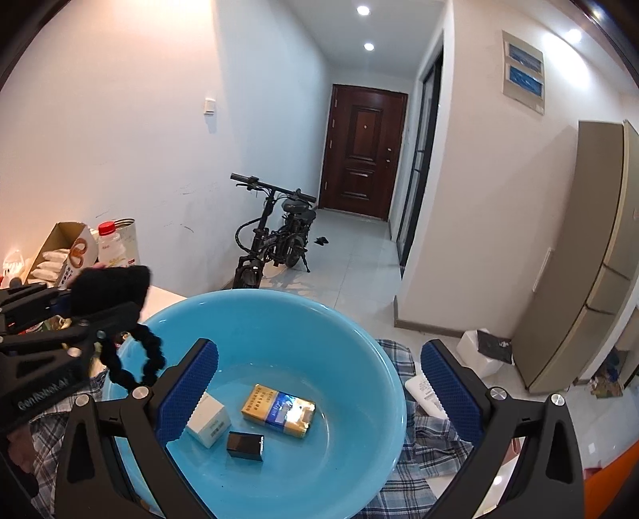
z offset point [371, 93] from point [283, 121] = 1.08 m
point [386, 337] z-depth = 1.51 m
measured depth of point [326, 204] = 3.96 m
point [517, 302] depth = 1.27 m
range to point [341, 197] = 3.86 m
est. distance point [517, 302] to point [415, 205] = 1.33 m
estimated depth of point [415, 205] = 2.21 m
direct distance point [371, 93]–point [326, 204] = 2.01 m
